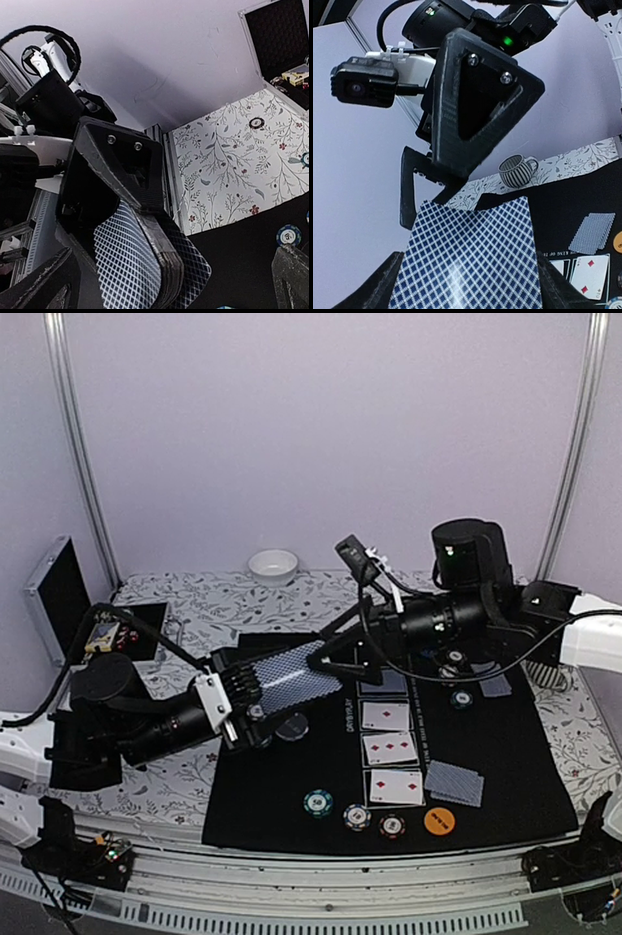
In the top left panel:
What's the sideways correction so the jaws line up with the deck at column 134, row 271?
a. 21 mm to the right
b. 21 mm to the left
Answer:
b
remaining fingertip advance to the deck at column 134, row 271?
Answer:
5 mm
